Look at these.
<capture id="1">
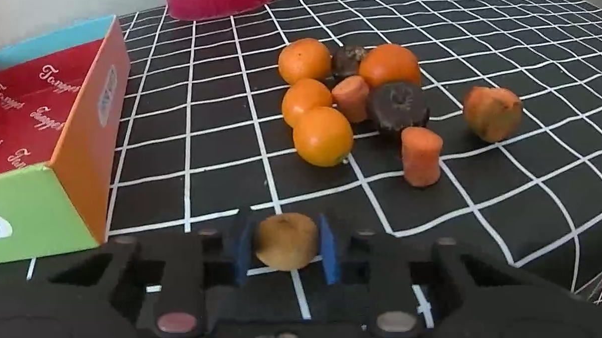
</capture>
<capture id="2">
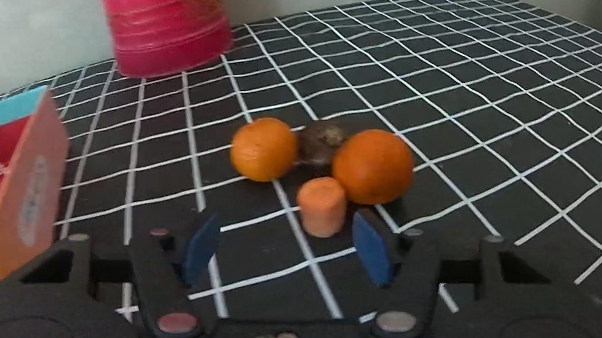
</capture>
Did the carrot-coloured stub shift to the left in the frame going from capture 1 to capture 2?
yes
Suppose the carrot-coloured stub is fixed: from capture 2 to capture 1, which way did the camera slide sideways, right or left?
left
